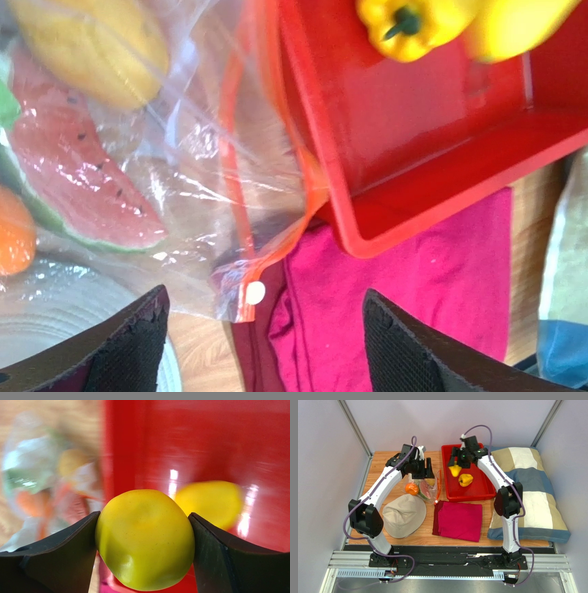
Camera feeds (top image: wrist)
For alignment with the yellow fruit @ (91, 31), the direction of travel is left.
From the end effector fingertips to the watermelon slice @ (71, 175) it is 156 mm.
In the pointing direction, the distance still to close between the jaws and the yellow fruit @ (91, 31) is 139 mm.
